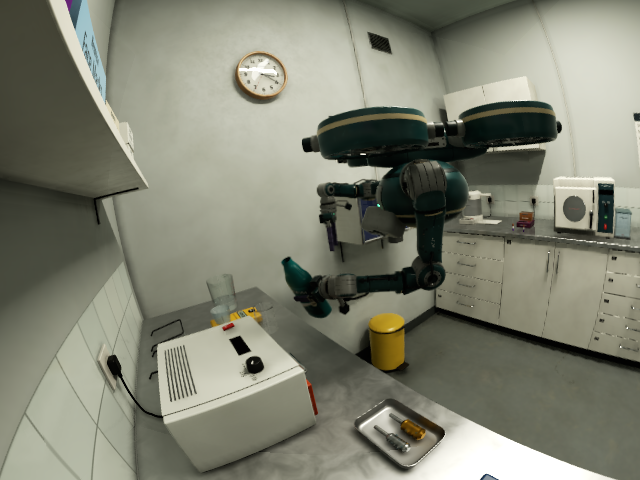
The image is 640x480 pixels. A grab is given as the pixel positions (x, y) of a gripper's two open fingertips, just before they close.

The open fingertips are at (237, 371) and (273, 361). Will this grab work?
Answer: Yes

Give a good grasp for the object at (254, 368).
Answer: [[242, 371], [269, 363]]

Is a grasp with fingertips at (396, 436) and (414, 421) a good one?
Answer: Yes

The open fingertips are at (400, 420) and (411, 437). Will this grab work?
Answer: No

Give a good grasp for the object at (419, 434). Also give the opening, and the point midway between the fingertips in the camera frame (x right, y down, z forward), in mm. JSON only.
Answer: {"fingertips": [[404, 438], [426, 432]], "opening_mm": 44, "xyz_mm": [177, 363, 395]}

